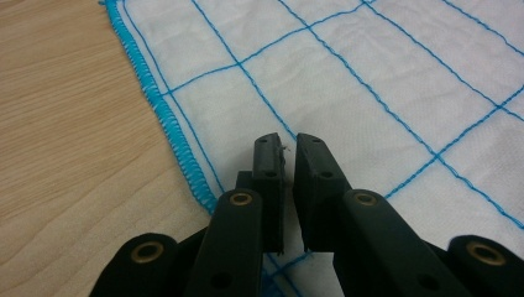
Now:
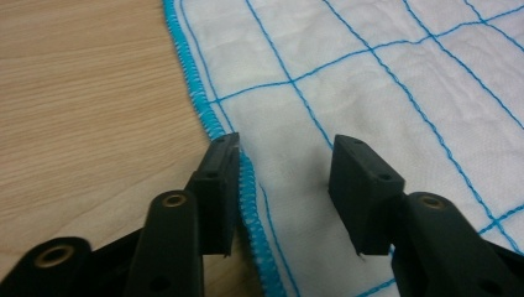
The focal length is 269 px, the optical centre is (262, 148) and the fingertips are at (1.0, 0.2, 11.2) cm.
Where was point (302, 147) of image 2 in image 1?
[251, 124]
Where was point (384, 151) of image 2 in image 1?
[328, 114]
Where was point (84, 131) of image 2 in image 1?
[46, 141]
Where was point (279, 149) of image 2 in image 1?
[229, 129]
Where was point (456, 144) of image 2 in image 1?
[391, 97]
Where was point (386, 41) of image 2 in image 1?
[321, 17]
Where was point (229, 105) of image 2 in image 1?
[180, 95]
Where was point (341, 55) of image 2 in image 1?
[282, 34]
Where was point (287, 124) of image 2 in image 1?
[236, 105]
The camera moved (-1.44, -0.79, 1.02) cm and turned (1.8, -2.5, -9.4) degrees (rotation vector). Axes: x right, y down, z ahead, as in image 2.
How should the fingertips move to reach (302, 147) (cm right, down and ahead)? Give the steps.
In image 1: (251, 124)
Lens distortion: small
Corrected for the turn = (251, 124) rotated by (-1.8, 2.5, 9.4) degrees = (266, 132)
Disparity in x = 266 − 302 = -36 px
Pixels from centre = 266 − 262 = 4 px
Depth = (focal length × move right − pixels from centre × move ahead) / disparity = (269 × (-1.44) − 4 × 1.02) / (-36) = (-387.36 − 4.08) / (-36) = -391.44 / (-36) = 10.9 cm
Right of the camera = (x − centre x) × depth / focal length = (302 − 262) × 10.9 / 269 = 1.6 cm
Down from the camera = (y − centre y) × depth / focal length = (147 − 148) × 10.9 / 269 = 0.0 cm
Offset = (right, down, depth) − fingertips = (1.6, 0.0, 10.9) − (1.0, 0.2, 11.2) = (0.6, -0.2, -0.3) cm
Would the fingertips close on that exact spot? yes
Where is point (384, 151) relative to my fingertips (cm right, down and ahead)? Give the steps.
In image 1: (328, 114)
Lens distortion: small
Corrected for the turn = (328, 114) rotated by (-1.8, 2.5, 9.4) degrees = (344, 134)
Disparity in x = 344 − 384 = -40 px
Pixels from centre = 344 − 262 = 82 px
Depth = (focal length × move right − pixels from centre × move ahead) / disparity = (269 × (-1.44) − 82 × 1.02) / (-40) = (-387.36 − 83.64) / (-40) = -471 / (-40) = 11.8 cm
Right of the camera = (x − centre x) × depth / focal length = (384 − 262) × 11.8 / 269 = 5.4 cm
Down from the camera = (y − centre y) × depth / focal length = (151 − 148) × 11.8 / 269 = 0.1 cm
Offset = (right, down, depth) − fingertips = (5.4, 0.1, 11.8) − (1.0, 0.2, 11.2) = (4.4, -0.1, 0.6) cm
Would the fingertips close on that exact spot? maybe
